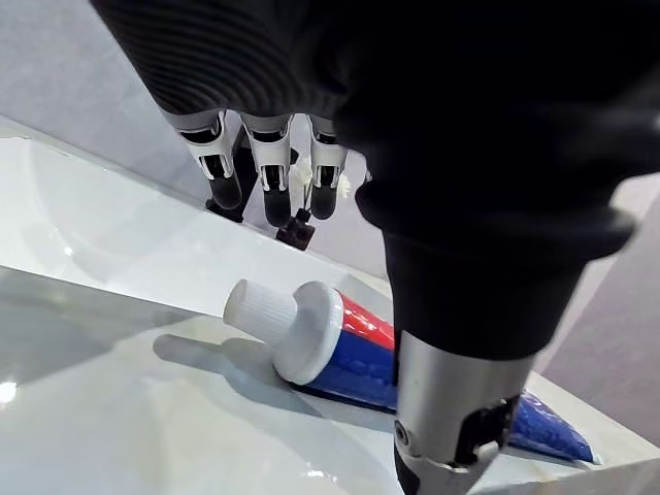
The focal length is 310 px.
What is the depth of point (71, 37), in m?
0.366
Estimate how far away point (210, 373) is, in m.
0.097
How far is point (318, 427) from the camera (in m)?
0.099
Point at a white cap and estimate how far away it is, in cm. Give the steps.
Position in the image: (262, 311)
Endpoints: (230, 295), (291, 325)
Apparent size = sqrt((291 - 230)^2 + (325 - 295)^2) = 68 px
Physical size ≈ 2.4 cm
Distance = focal length * physical size / apparent size = 310 * 2.4 / 68 = 10.9 cm
